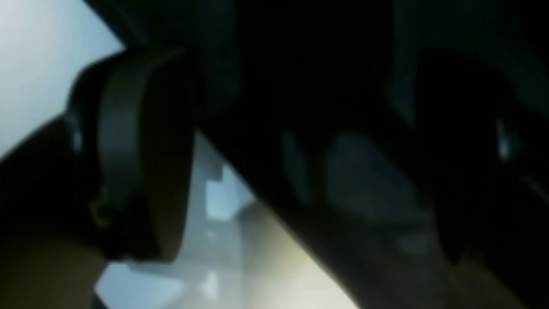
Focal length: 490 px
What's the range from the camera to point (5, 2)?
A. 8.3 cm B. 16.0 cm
B. 16.0 cm
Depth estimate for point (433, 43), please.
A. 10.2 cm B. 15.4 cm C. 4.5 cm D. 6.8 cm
A. 10.2 cm
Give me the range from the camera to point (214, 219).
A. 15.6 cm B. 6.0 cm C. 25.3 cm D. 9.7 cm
A. 15.6 cm
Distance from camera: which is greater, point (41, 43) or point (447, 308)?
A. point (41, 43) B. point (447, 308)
A. point (41, 43)
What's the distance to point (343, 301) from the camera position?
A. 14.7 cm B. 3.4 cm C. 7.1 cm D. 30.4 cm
A. 14.7 cm
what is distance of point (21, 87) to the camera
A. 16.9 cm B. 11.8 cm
A. 16.9 cm
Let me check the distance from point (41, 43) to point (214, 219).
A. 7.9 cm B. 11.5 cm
A. 7.9 cm
